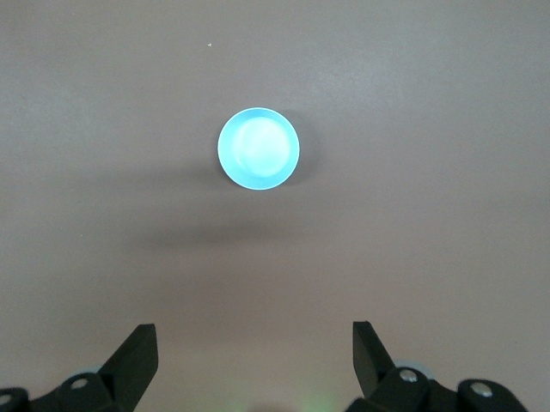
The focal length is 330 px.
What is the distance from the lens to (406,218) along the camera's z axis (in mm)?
544

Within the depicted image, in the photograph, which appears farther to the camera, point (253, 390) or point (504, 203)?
point (253, 390)

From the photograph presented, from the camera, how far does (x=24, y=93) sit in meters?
0.521

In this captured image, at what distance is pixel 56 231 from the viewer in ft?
1.904

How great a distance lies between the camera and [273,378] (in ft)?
2.090

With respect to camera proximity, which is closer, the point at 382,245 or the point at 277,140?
the point at 277,140

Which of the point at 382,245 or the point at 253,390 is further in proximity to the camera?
the point at 253,390

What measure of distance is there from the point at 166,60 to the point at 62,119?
0.649 ft

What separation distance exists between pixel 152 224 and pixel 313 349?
0.370 meters

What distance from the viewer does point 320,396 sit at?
2.107 feet

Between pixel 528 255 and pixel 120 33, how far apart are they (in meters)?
0.738

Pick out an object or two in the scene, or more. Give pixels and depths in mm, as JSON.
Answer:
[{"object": "blue bowl", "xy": [258, 148], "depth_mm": 527}]

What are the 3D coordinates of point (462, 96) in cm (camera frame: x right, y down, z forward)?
(27.6, -16.5, 49.0)

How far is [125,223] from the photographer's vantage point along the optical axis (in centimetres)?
57.1

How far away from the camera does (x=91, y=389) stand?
10.1 centimetres

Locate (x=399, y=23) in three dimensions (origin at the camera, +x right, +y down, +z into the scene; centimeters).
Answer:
(17.3, -26.1, 46.8)

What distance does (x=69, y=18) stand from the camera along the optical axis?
489 millimetres

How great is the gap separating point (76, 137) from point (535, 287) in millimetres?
807
